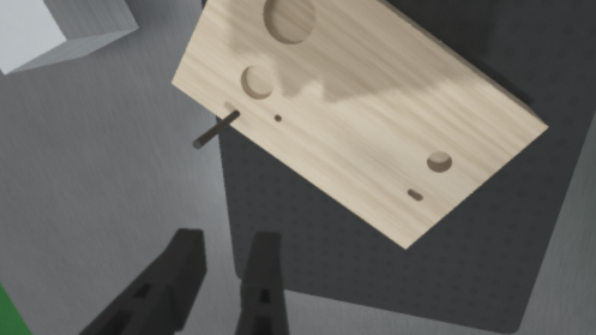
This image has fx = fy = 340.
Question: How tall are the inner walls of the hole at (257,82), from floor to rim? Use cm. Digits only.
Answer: 1

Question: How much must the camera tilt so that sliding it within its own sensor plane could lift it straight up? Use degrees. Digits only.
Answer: 57

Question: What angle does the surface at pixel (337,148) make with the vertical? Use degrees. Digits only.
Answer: 90

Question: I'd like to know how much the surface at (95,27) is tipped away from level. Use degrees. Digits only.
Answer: 90

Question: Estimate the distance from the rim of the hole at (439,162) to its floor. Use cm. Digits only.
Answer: 1

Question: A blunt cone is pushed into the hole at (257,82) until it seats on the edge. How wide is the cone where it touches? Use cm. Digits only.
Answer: 2

